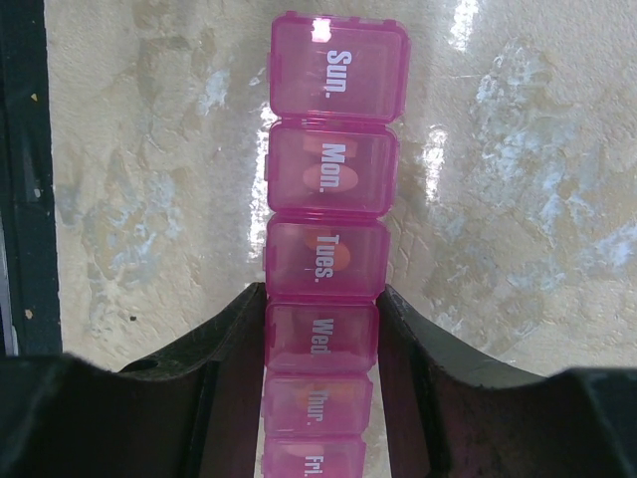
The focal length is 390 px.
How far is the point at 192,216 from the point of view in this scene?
169mm

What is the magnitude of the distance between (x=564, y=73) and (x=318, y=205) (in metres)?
0.103

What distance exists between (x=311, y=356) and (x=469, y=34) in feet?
0.418

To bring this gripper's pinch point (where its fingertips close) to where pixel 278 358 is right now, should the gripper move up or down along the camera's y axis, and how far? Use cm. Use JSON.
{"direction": "down", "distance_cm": 2.1}

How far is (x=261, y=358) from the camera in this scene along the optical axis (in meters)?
0.124

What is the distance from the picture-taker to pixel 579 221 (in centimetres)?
15.1

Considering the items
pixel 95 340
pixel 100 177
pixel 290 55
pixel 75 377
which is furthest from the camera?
pixel 95 340

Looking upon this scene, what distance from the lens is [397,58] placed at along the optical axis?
0.111 m

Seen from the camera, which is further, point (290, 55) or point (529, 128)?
point (529, 128)

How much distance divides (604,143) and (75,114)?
0.691 ft

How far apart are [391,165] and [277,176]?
3.5 cm

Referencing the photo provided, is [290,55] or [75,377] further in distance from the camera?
[290,55]

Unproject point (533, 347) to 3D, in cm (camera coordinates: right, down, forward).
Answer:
(8.9, 4.4, 16.7)

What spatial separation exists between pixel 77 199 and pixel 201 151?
64 mm

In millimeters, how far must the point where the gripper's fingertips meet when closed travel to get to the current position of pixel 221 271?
52

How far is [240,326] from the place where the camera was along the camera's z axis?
10.0 cm

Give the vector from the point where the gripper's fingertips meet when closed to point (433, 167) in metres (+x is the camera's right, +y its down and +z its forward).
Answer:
(0.043, -0.048, 0.003)

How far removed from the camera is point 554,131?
0.144m

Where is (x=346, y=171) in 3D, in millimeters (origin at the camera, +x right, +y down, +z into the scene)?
(6, -22, 118)

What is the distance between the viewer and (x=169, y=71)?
154 millimetres

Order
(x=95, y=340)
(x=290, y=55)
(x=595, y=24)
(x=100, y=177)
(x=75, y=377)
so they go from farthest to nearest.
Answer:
(x=95, y=340) > (x=100, y=177) > (x=595, y=24) > (x=290, y=55) > (x=75, y=377)

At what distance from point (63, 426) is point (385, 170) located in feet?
0.333

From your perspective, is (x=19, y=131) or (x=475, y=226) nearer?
(x=475, y=226)

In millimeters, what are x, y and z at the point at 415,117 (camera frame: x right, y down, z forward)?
(34, -49, 149)

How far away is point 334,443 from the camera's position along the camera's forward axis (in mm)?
149

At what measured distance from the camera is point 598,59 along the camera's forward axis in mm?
136

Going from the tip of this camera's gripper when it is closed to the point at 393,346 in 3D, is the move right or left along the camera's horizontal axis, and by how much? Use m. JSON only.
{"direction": "right", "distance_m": 0.019}
